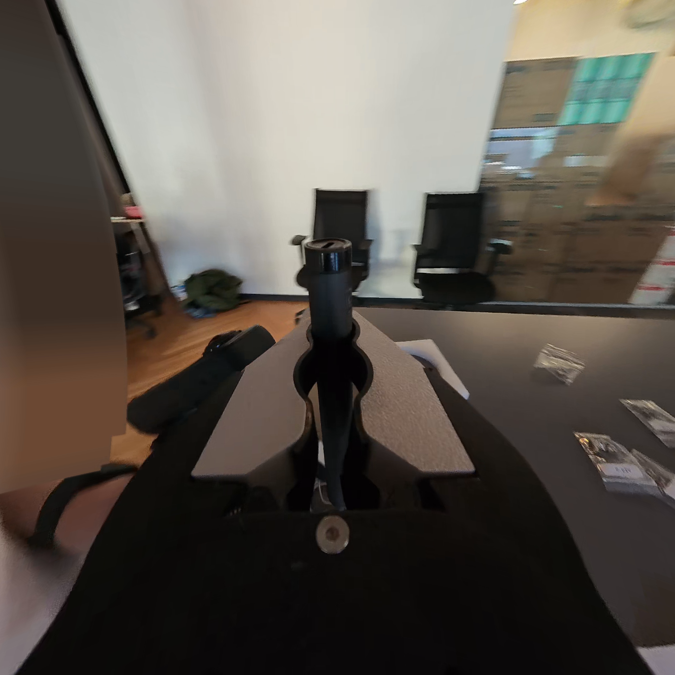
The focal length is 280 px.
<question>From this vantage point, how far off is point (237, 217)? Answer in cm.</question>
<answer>244.8</answer>
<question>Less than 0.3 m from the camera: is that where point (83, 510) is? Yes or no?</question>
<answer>Yes</answer>
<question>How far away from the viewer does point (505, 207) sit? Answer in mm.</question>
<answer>2266</answer>
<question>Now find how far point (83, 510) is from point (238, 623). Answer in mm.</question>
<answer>202</answer>
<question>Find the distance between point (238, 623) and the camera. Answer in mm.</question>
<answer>41</answer>
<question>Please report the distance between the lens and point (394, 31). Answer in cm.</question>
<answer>171.1</answer>
